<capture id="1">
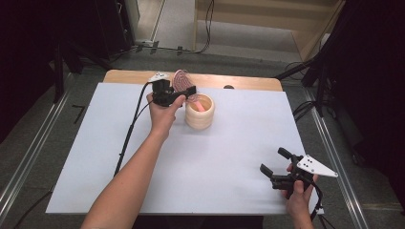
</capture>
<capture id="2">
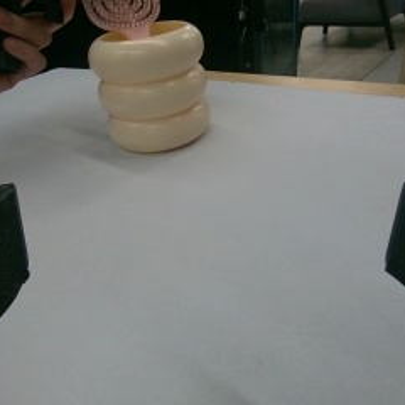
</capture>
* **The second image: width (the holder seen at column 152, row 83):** 3.9 in
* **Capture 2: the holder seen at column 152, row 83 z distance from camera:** 12.1 in
